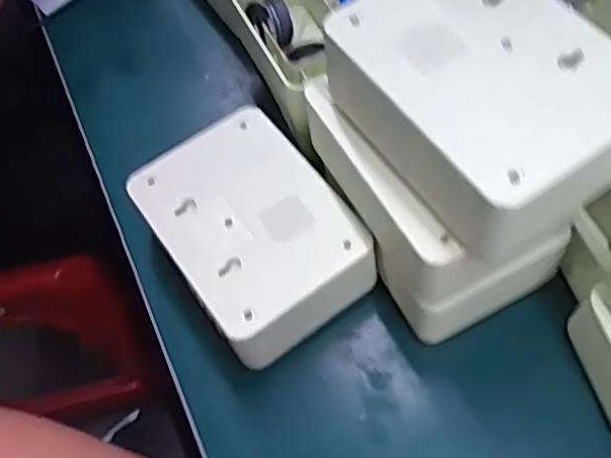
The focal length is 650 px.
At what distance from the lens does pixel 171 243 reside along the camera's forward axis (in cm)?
39.9

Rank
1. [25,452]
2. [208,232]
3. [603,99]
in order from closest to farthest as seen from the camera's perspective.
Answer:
[603,99]
[25,452]
[208,232]

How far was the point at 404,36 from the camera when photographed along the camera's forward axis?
0.318 m

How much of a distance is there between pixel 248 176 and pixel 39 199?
32.1cm

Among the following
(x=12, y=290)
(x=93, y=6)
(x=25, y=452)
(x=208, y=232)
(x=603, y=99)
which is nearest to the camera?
(x=603, y=99)

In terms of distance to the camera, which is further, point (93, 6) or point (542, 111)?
point (93, 6)

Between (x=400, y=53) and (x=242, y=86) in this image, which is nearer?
(x=400, y=53)

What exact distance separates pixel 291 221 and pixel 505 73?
0.155 metres

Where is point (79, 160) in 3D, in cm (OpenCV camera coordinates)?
(-21.4, -6.5, 63.0)

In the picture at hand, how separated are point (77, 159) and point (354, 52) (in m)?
0.393

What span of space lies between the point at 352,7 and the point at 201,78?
0.232 metres

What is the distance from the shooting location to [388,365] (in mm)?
408

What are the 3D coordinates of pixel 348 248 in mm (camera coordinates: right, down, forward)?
(25, 12, 384)

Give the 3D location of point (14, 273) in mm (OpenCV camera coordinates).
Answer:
(-338, 51, 781)

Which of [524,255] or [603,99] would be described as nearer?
[603,99]

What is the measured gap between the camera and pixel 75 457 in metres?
0.320

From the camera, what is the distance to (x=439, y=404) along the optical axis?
16.41 inches

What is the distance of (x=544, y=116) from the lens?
0.971 ft

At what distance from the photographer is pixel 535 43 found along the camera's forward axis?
298mm

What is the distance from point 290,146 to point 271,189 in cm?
3.5

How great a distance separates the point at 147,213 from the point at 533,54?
0.808 ft

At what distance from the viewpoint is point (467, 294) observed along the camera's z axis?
0.362 m

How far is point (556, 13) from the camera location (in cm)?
29.7
